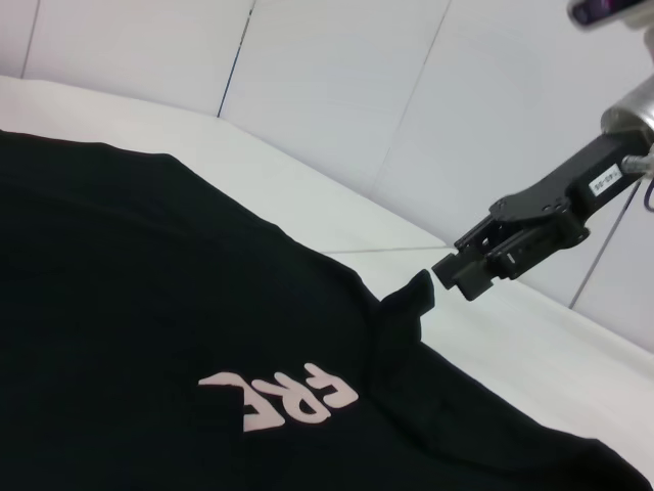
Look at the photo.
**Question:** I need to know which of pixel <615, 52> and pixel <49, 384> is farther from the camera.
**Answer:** Pixel <615, 52> sits farther back.

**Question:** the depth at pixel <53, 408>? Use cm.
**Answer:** Depth: 30.7 centimetres.

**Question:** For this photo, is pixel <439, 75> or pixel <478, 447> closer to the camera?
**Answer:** I'd say pixel <478, 447>.

